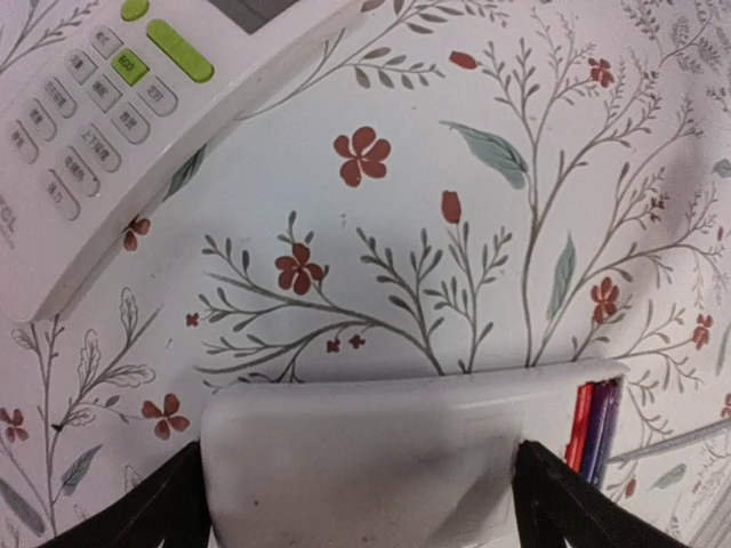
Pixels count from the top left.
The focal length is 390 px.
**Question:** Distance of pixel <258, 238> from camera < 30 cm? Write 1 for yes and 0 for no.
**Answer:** 1

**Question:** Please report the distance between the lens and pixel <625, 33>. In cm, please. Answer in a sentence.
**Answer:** In camera coordinates, pixel <625, 33> has a depth of 12 cm.

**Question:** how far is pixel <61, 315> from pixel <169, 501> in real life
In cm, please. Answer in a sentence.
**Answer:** Between pixel <169, 501> and pixel <61, 315>, the distance is 6 cm.

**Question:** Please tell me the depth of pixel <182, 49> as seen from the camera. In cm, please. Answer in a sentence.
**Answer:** Pixel <182, 49> appears at a camera distance of 8 cm.

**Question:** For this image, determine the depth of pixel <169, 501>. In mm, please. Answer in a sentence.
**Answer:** From the lens, pixel <169, 501> is about 68 mm away.

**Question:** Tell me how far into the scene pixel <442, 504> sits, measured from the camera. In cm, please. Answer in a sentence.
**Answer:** Pixel <442, 504> appears at a camera distance of 9 cm.

